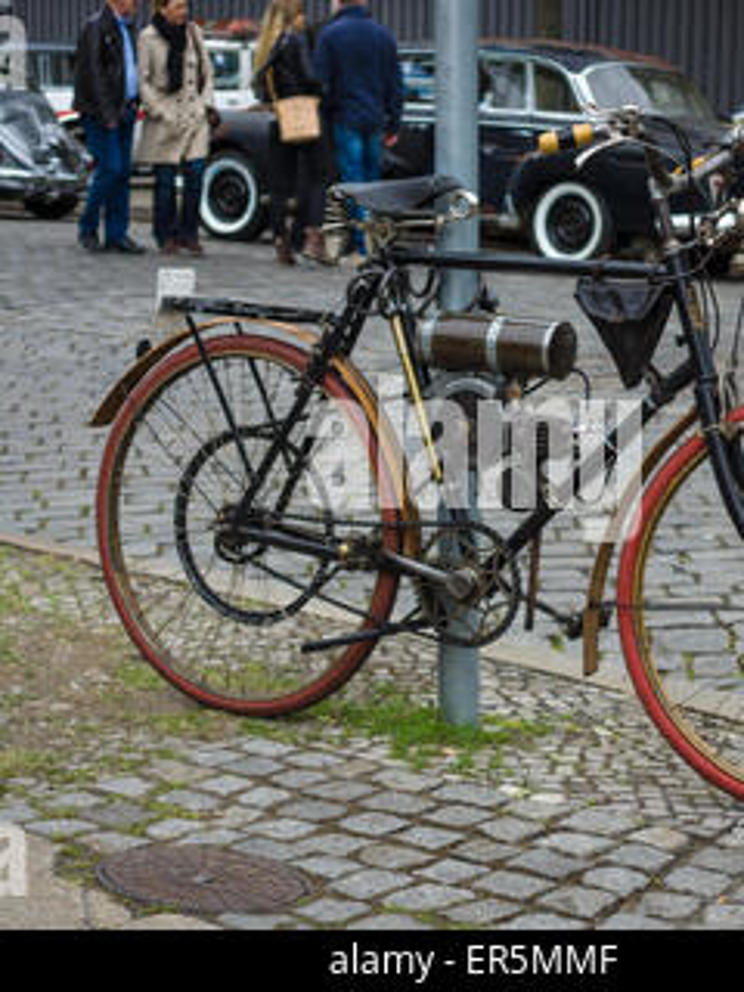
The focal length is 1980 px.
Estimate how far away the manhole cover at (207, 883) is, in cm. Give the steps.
Edges: (97, 870), (317, 887)
Actual size ≈ 40.9 cm
Size in the image = sqrt((317 - 97)^2 + (887 - 870)^2) = 221 px
Depth = focal length * actual size / size in the image = 1980 * 40.9 / 221 = 366.4 cm
